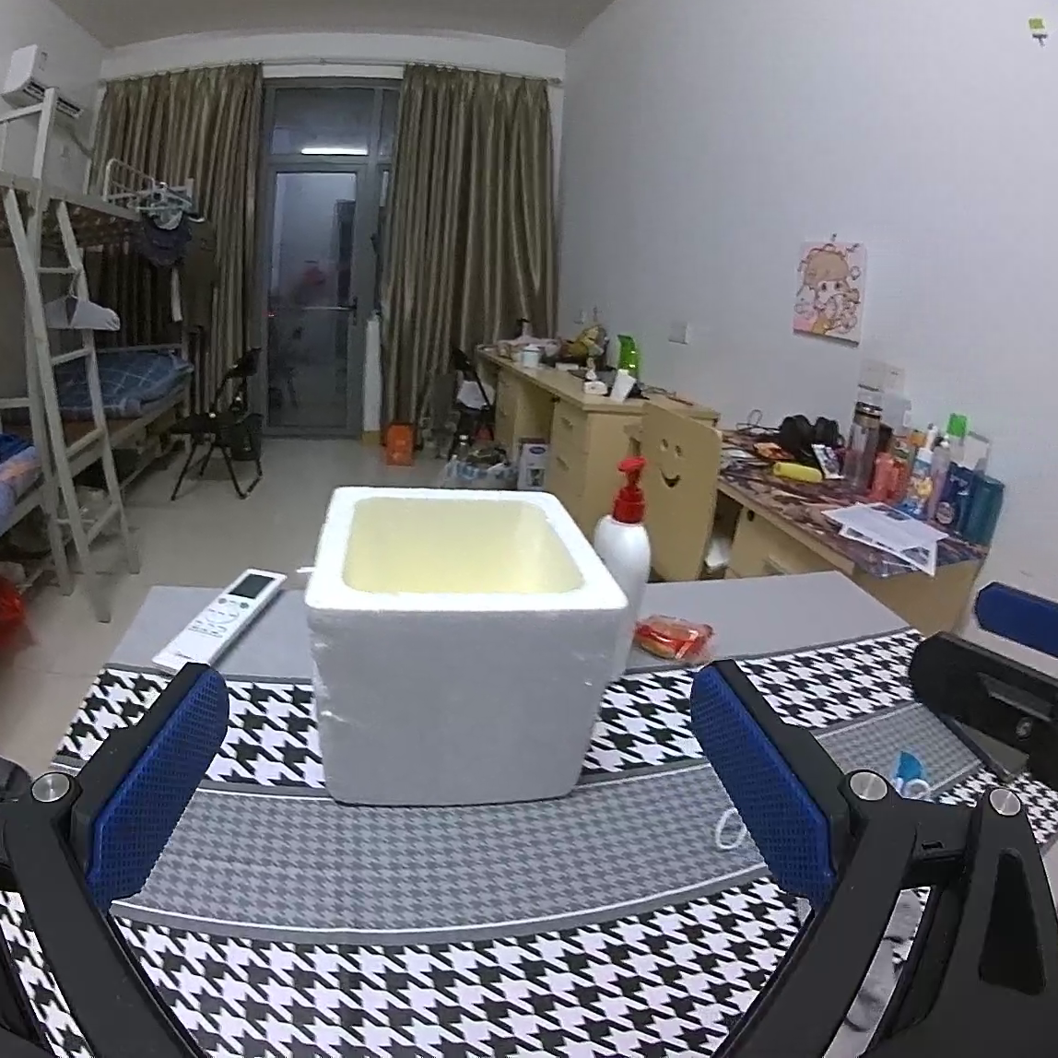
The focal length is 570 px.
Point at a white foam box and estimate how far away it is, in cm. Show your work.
Location: (465, 618)
Edges: (311, 645), (616, 650)
Apparent size = √((616 - 311)² + (650 - 645)²) = 305 px
Physical size ≈ 16.7 cm
Distance = focal length × physical size / apparent size = 570 × 16.7 / 305 = 31.2 cm
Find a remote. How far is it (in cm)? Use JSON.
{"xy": [246, 598], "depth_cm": 53.5}
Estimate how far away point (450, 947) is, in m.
0.238
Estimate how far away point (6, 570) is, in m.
1.588
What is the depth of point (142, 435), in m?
2.924
